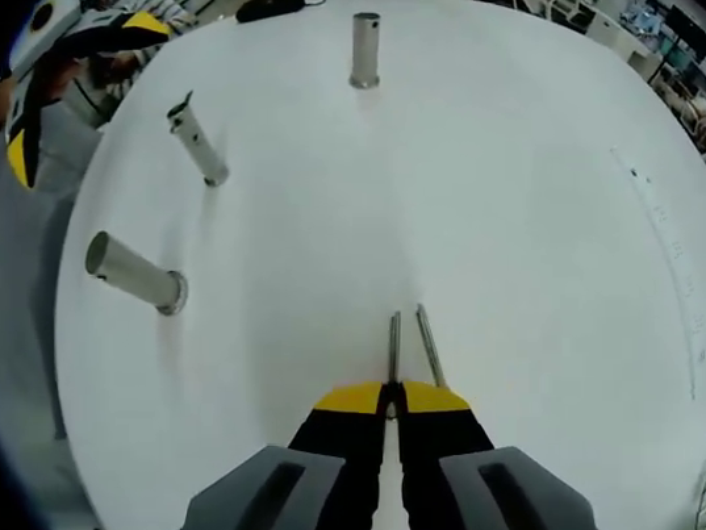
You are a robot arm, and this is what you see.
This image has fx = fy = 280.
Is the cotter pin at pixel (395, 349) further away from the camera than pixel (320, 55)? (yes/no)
No.
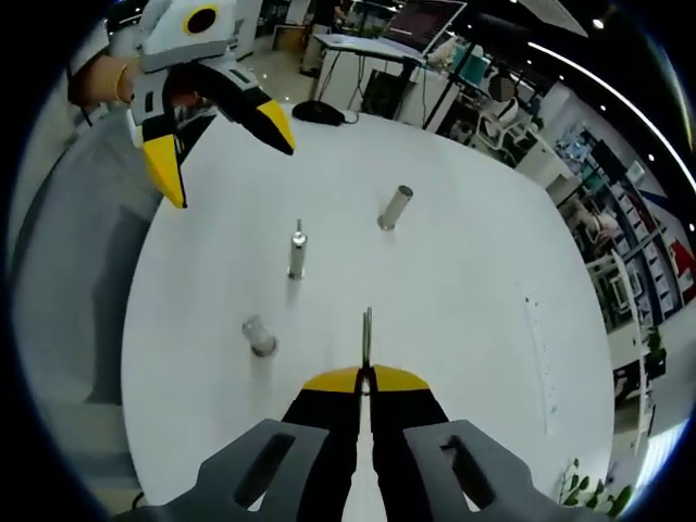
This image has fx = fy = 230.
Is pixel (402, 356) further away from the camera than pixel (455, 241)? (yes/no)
No.
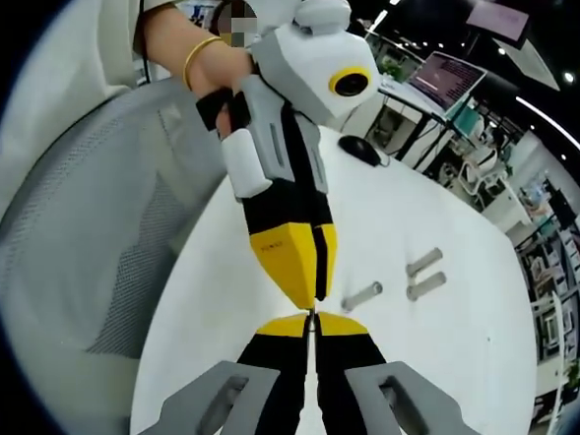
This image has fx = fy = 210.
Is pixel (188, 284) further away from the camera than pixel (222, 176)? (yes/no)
No.
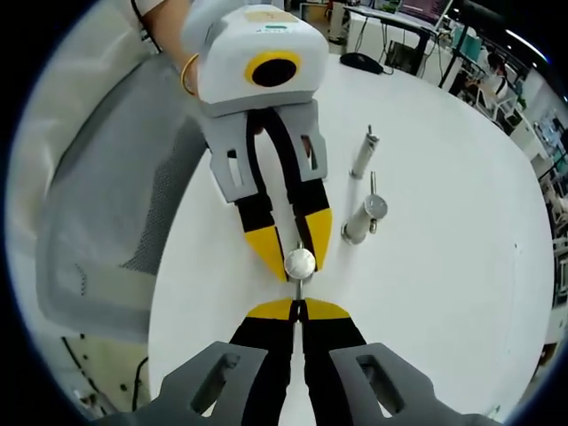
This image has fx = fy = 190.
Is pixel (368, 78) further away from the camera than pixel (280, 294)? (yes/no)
Yes.
